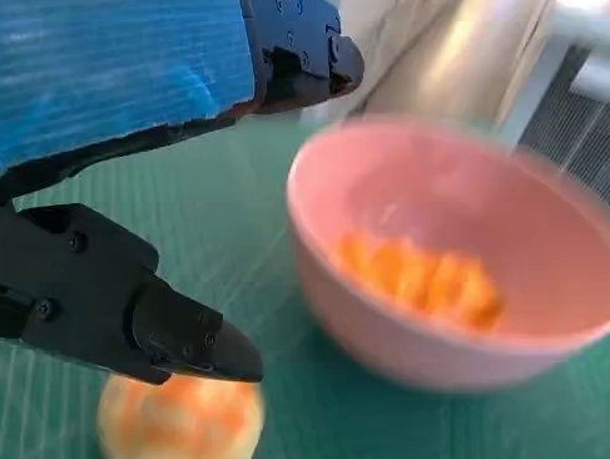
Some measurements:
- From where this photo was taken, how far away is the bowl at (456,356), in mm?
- 221 mm
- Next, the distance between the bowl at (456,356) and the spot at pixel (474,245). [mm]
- 158 mm
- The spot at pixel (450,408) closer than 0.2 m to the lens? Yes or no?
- no
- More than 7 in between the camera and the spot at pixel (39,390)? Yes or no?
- yes
